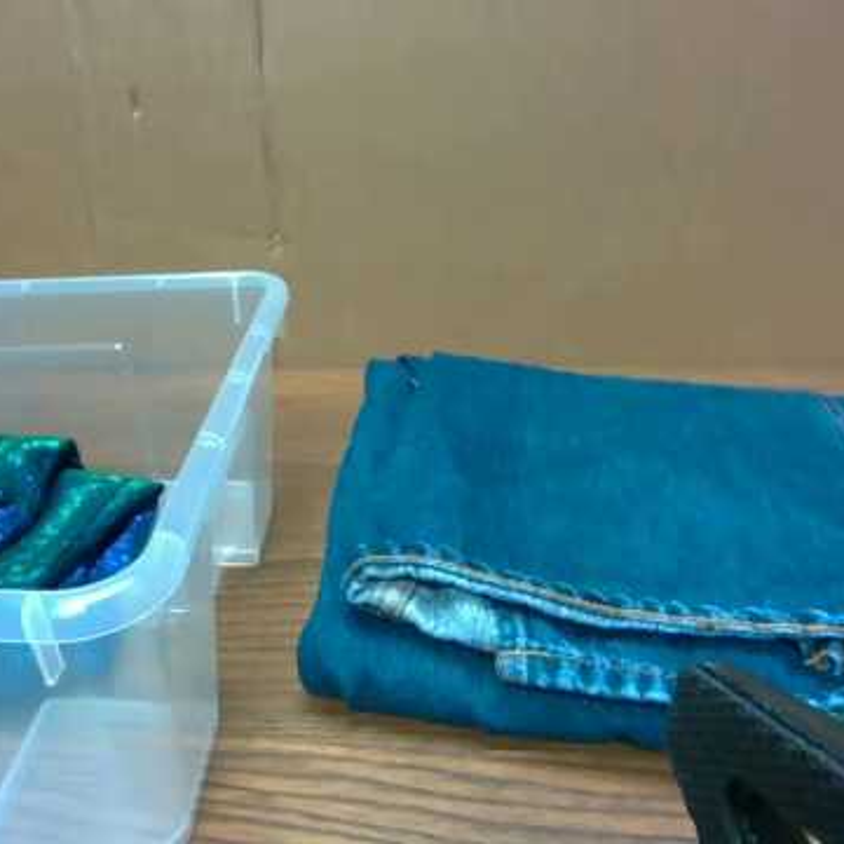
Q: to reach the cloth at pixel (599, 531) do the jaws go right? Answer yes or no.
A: Yes.
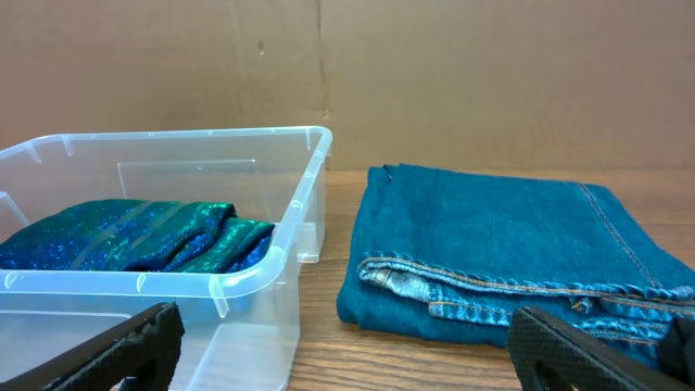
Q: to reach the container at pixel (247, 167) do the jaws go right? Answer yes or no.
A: No.
